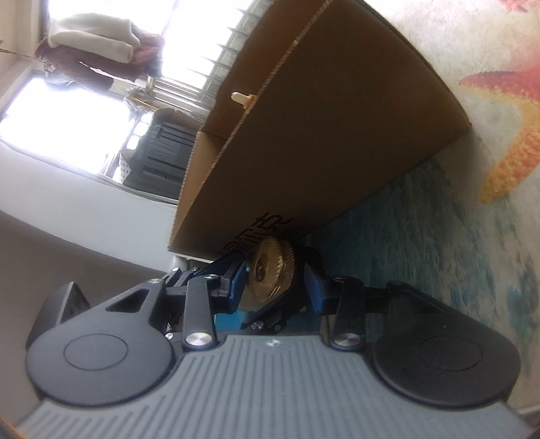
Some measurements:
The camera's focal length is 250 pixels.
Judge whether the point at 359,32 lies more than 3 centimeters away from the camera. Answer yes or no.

Yes

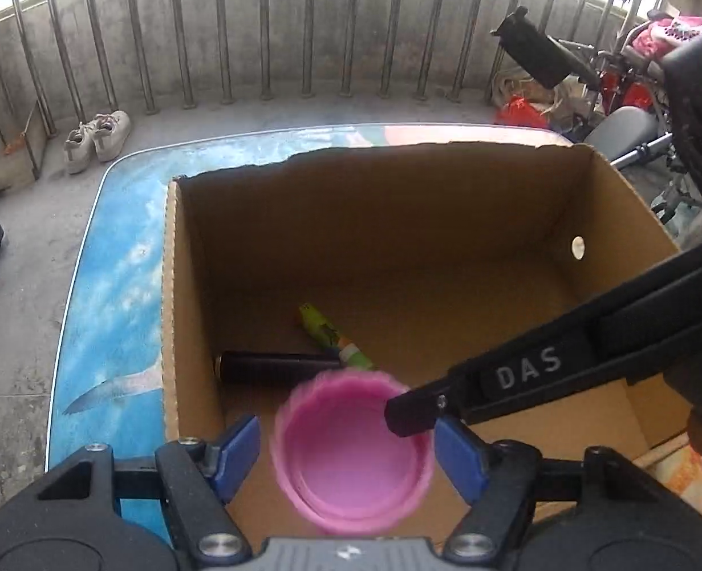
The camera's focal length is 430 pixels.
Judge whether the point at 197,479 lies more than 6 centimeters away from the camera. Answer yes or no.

Yes

